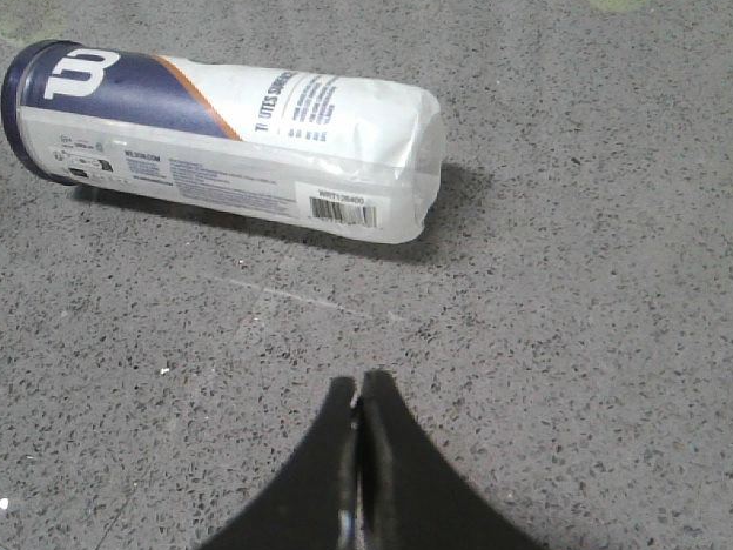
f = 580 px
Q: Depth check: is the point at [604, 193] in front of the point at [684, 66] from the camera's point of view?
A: Yes.
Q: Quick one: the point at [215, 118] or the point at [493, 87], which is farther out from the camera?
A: point at [493, 87]
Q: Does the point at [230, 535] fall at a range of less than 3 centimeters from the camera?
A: No.
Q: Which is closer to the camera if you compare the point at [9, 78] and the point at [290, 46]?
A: point at [9, 78]
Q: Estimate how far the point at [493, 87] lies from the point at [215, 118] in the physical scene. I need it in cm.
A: 18.6
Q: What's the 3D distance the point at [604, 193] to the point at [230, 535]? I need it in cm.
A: 28.0
